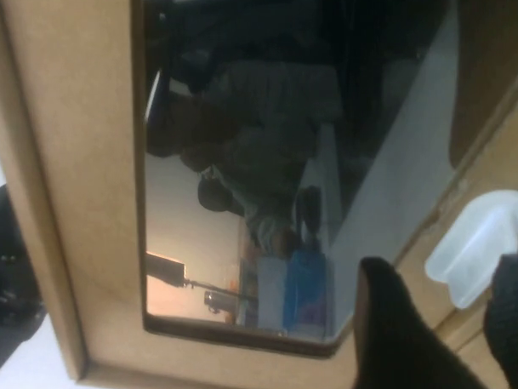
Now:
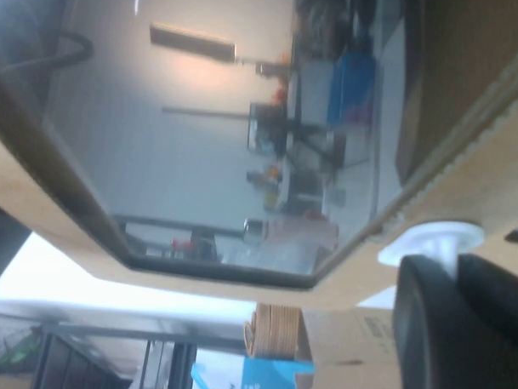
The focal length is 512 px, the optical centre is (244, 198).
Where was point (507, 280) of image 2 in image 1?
on the gripper
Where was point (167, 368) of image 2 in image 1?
out of view
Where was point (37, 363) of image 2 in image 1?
out of view
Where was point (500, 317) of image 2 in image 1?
on the gripper
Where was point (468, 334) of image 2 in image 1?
on the gripper
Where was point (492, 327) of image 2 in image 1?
on the gripper
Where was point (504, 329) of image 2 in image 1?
on the gripper
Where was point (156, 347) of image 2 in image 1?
out of view
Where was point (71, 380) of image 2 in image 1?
out of view
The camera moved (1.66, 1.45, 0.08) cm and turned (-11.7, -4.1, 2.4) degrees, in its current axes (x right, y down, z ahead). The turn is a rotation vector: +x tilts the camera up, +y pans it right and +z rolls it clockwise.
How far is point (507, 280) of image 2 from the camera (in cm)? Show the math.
Same point in image 1: it moves with the camera, so can't triangulate
Estimated depth ≈ 10.0 cm
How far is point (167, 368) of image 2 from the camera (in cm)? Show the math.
Same point in image 1: out of view, so can't triangulate
Estimated depth ≈ 183.2 cm
